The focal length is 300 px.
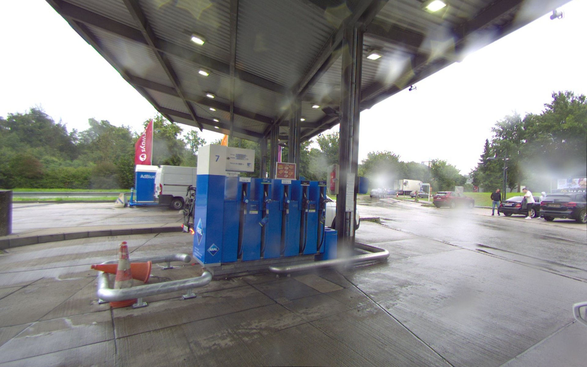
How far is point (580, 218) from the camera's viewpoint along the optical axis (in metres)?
16.3

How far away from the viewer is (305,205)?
5.55 meters

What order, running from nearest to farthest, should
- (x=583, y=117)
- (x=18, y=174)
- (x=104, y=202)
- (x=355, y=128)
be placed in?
(x=355, y=128), (x=104, y=202), (x=18, y=174), (x=583, y=117)

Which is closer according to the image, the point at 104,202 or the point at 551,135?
the point at 104,202

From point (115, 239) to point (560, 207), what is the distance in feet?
69.3

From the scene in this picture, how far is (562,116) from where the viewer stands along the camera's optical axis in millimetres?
43286

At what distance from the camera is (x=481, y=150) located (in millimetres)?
46315

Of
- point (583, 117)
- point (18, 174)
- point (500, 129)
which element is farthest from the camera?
point (500, 129)

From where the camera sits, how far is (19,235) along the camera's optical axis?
6995mm

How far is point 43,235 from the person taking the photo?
732 centimetres

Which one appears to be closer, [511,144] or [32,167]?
[32,167]

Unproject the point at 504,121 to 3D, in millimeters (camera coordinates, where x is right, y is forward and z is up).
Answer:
(33750, 48563, 9960)

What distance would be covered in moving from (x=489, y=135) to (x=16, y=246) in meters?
61.5

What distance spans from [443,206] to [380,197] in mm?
29110

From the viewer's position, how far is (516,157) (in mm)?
48240

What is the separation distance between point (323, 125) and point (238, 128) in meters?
6.67

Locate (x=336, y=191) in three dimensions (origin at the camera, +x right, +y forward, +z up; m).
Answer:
(0.87, 6.41, -0.11)

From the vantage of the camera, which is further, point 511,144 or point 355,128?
point 511,144

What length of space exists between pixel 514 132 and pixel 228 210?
6056 cm

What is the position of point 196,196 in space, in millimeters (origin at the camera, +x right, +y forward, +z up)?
(-1535, 4659, -156)

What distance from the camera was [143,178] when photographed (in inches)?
736

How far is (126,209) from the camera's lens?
51.5 ft

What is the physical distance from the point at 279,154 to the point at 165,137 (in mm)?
19376
